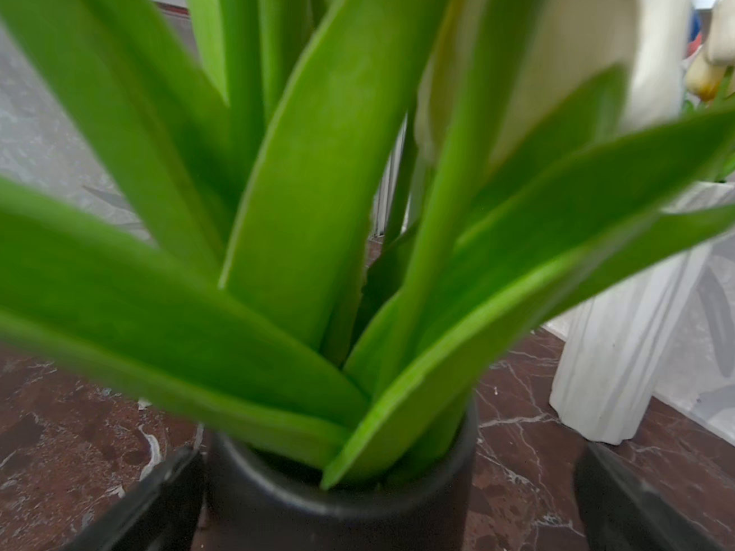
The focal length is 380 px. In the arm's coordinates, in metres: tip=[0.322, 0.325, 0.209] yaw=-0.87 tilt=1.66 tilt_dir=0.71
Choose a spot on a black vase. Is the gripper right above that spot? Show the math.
Black vase: pixel (285, 531)
Going straight down, the gripper lands: below the picture
Error right in the picture ~ -0.020 m
Error up in the picture ~ -0.017 m (measured parallel to the ground, though from here the point appears above the landing spot)
Picture right, in the arm's axes = (cos(yaw), sin(yaw)) = (cos(-0.87), sin(-0.87)) = (0.645, -0.764)
Picture up, in the arm's axes = (-sin(yaw), cos(yaw)) = (0.764, 0.645)
Move = error right * picture right + error up * picture up = -0.020 * (0.645, -0.764) + (-0.017) * (0.764, 0.645) = (-0.026, 0.004) m
New position = tip + move = (0.322, 0.325) + (-0.026, 0.004) = (0.296, 0.329) m
Length of the move = sqrt((-0.026)**2 + 0.004**2) = 0.026 m
Lined up (within 0.02 m)? 0.026 >= 0.02, so no
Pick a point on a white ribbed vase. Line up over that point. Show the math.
White ribbed vase: pixel (621, 327)
Going straight down, the gripper lands: below the picture
Error right in the picture ~ 0.215 m
Error up in the picture ~ 0.207 m
Picture right, in the arm's axes = (cos(yaw), sin(yaw)) = (cos(-0.87), sin(-0.87)) = (0.645, -0.764)
Picture up, in the arm's axes = (-sin(yaw), cos(yaw)) = (0.764, 0.645)
Move = error right * picture right + error up * picture up = 0.215 * (0.645, -0.764) + 0.207 * (0.764, 0.645) = (0.297, -0.031) m
New position = tip + move = (0.322, 0.325) + (0.297, -0.031) = (0.619, 0.294) m
Length of the move = sqrt(0.297**2 + (-0.031)**2) = 0.299 m
Lined up already (within 0.02 m)? 0.299 >= 0.02, so no
